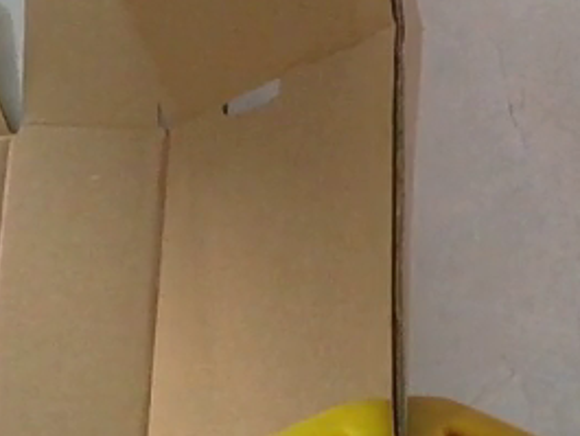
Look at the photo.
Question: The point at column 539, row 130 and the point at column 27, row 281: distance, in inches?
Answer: Between the point at column 539, row 130 and the point at column 27, row 281, the distance is 6.5 inches.

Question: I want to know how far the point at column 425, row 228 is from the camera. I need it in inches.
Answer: The depth at the point at column 425, row 228 is 10.6 inches.

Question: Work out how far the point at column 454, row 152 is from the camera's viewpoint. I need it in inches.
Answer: Along the camera's viewing axis, the point at column 454, row 152 is 10.7 inches out.

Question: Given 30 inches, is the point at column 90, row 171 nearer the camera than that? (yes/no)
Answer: Yes.

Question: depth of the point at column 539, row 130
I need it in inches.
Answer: From the viewpoint of this photo, the point at column 539, row 130 is 10.6 inches away.

